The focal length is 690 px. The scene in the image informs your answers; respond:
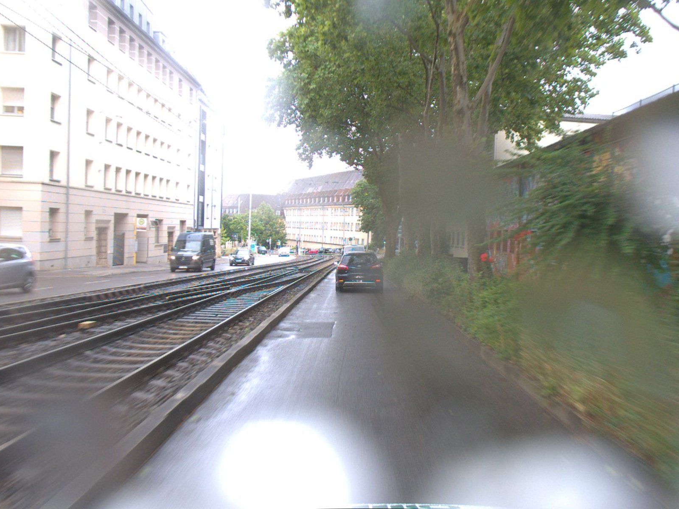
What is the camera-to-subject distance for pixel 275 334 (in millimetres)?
11910

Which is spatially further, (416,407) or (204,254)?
(204,254)

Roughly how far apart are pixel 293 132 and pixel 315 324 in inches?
1764

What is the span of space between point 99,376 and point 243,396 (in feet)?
8.22

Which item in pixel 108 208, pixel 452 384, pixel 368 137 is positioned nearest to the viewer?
pixel 452 384

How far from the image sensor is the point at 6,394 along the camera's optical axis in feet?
23.6

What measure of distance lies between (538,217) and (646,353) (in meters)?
4.62

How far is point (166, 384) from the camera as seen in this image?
25.1 ft

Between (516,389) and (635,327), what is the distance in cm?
166

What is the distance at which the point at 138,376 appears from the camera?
792 centimetres

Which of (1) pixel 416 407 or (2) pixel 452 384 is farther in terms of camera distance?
(2) pixel 452 384

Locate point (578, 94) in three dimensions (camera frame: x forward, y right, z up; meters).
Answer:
(28.28, 10.02, 6.39)

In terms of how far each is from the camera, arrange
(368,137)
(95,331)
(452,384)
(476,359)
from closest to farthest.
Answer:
(452,384)
(476,359)
(95,331)
(368,137)

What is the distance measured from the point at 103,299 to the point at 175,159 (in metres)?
44.1

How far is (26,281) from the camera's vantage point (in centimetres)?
2238

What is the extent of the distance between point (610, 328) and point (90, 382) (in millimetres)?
5744

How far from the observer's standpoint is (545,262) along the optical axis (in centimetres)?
983

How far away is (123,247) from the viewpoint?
162 ft

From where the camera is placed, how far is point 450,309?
47.6 feet

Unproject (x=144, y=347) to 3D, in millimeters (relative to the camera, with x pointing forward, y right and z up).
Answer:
(10765, -3023, -1372)

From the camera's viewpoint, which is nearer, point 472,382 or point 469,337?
point 472,382

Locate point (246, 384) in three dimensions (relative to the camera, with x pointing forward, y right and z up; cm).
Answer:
(735, -99, -132)

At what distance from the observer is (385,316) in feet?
51.0
